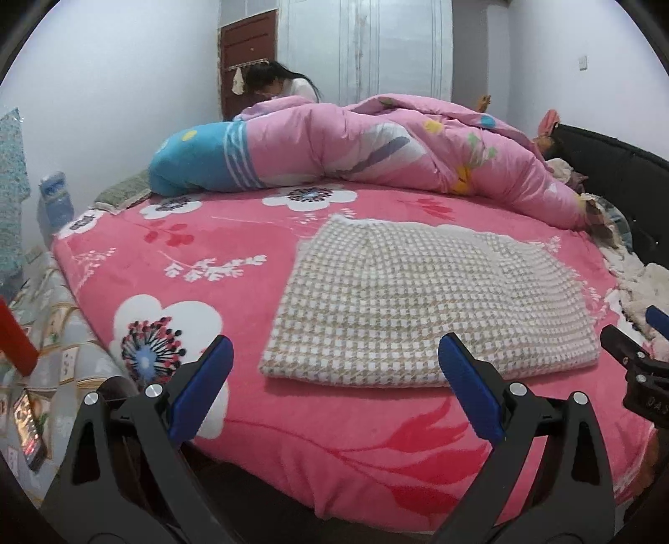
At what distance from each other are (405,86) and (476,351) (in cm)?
220.4

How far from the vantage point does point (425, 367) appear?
0.702 ft

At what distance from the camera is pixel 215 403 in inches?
8.22

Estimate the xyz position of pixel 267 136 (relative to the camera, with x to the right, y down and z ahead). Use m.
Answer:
(-0.188, -0.357, 0.623)

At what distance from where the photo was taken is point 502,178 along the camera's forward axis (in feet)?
1.991

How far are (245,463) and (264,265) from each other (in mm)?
279

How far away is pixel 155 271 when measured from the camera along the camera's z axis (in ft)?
1.211

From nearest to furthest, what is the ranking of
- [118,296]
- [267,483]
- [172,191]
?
[267,483] → [118,296] → [172,191]

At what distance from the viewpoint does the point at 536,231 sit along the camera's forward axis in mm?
529

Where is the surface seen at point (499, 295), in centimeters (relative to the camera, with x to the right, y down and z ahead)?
(20.2, 3.5, 27.2)

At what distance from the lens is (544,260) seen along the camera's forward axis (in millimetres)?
331

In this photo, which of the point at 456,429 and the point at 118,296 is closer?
the point at 456,429

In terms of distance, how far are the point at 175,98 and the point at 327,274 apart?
2629 millimetres

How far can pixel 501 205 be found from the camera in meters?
0.669

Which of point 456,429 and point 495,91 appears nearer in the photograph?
point 456,429

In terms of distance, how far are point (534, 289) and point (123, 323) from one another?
1.927ft

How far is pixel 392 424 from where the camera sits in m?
0.193

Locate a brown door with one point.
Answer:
[249, 36]
